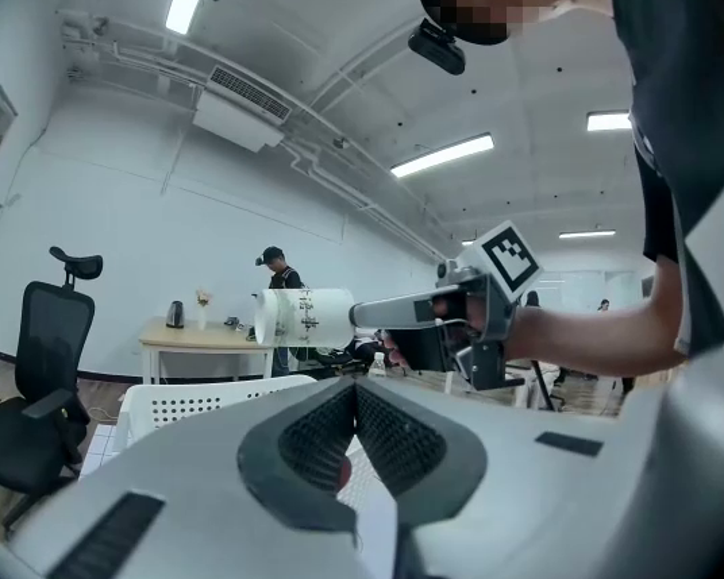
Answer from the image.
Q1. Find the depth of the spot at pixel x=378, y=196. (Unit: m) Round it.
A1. Depth: 3.69 metres.

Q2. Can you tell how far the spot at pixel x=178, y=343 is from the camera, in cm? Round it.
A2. 105 centimetres, roughly.

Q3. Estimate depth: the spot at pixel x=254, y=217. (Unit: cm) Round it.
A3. Close to 230 centimetres.

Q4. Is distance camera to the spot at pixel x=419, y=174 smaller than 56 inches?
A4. No.

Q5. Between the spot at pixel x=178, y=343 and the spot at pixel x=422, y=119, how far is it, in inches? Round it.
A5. Roughly 140 inches.

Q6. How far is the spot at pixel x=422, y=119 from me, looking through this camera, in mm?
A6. It's roughly 2194 millimetres from the lens.

